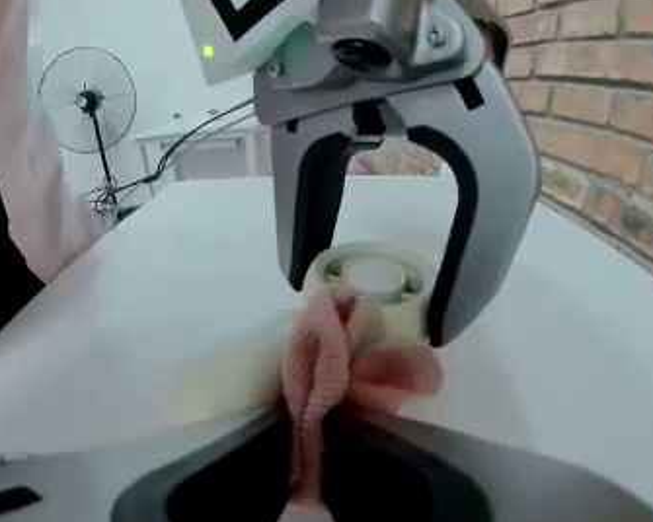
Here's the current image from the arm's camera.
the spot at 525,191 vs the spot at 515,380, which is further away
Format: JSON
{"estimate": "spot at 515,380"}
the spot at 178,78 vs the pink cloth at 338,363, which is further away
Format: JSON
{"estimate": "spot at 178,78"}
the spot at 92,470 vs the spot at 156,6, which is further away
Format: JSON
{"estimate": "spot at 156,6"}
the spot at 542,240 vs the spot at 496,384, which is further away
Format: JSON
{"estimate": "spot at 542,240"}
